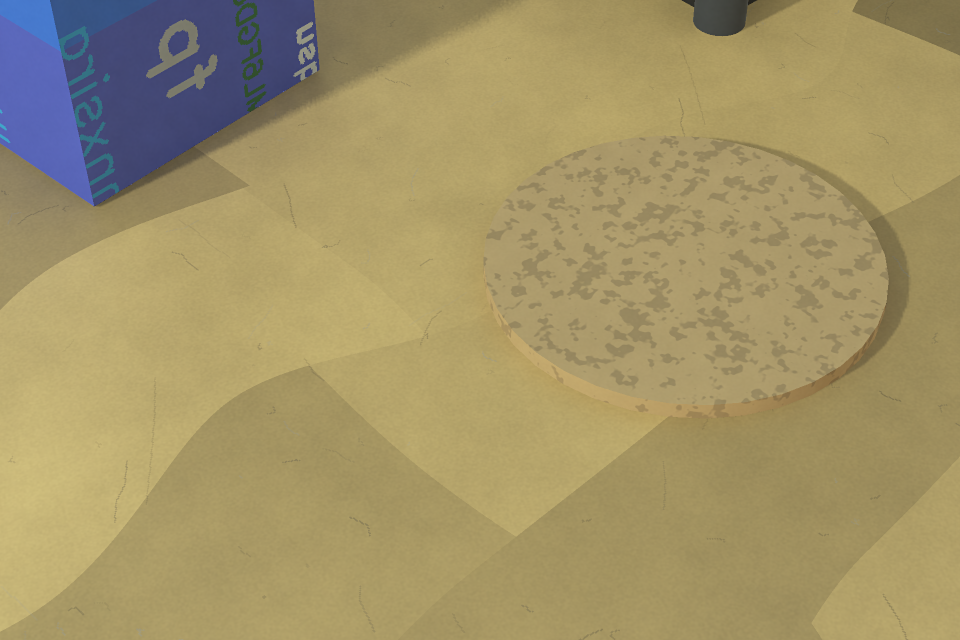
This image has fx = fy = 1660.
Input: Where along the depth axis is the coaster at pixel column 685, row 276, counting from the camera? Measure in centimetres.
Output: Depth: 36.5 centimeters.
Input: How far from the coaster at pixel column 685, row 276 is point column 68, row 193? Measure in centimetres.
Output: Looks like 14.7 centimeters.
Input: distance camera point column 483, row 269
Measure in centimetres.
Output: The depth is 37.0 centimeters.
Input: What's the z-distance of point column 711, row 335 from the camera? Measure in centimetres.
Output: The camera is 35.2 centimeters from point column 711, row 335.
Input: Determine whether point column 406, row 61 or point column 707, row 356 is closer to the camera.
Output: Point column 707, row 356 is closer.
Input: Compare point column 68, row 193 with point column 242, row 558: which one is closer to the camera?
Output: The nearer one is point column 242, row 558.
